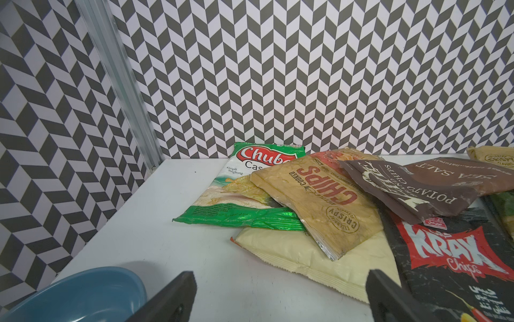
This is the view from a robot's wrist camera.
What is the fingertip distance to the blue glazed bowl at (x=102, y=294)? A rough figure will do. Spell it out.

twenty-four centimetres

